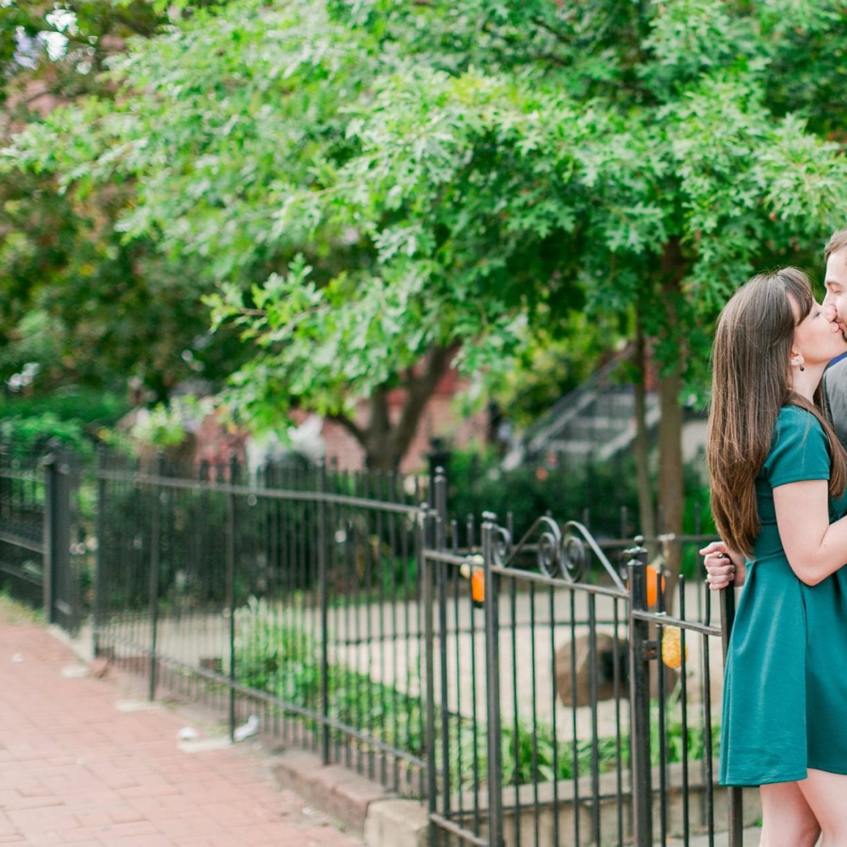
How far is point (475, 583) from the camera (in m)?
5.08
